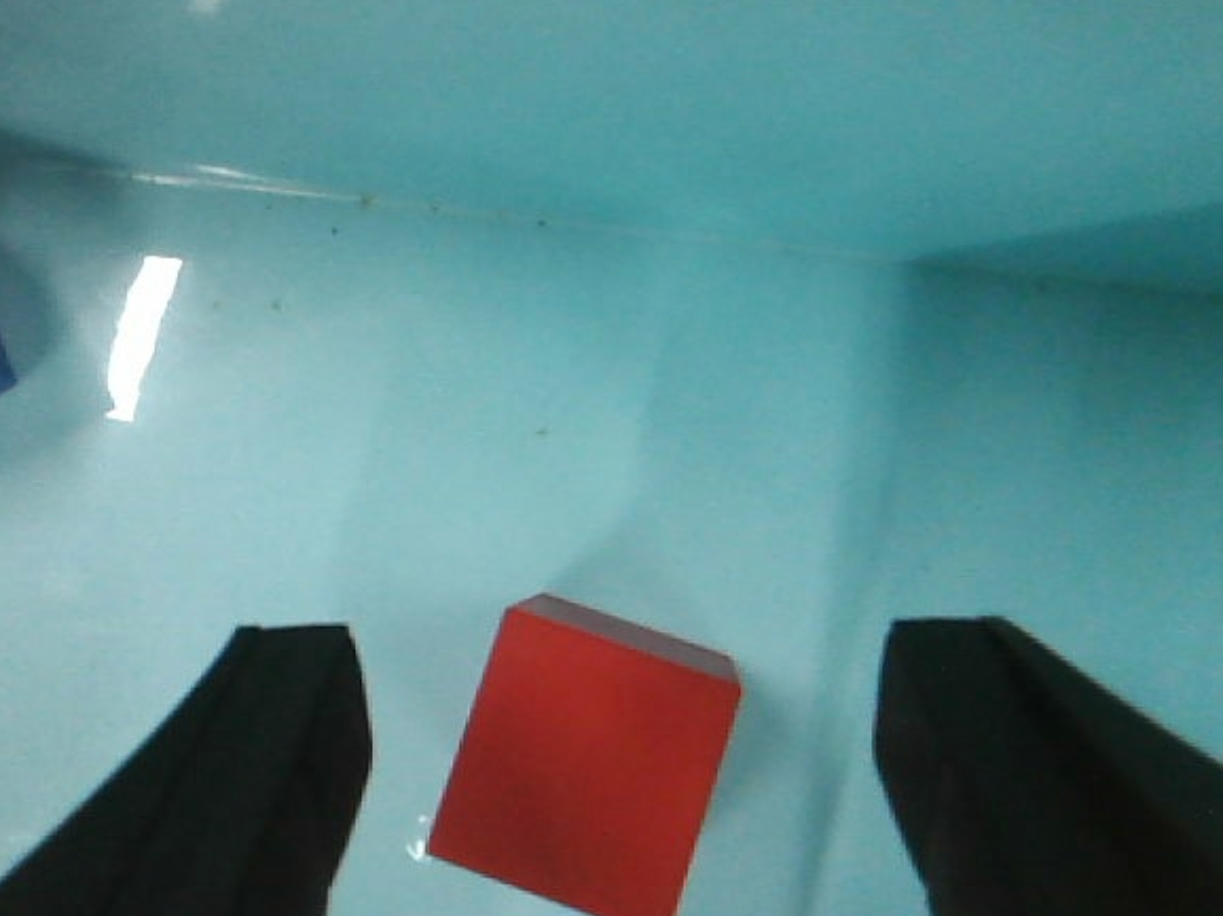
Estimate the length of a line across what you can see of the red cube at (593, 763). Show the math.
Real size ≈ 3.7 cm
Endpoints: (468, 720), (710, 804)
Size in pixels = √((710 − 468)² + (804 − 720)²) = 256 px
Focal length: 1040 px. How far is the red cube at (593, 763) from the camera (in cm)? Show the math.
Distance = focal length × real size / size in pixels = 1040 × 3.7 / 256 = 15.0 cm
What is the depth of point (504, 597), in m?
0.19
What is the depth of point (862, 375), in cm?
19.1
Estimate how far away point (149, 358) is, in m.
0.20
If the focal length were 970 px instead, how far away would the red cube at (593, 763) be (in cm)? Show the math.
Distance = focal length × real size / size in pixels = 970 × 3.7 / 256 = 14.0 cm
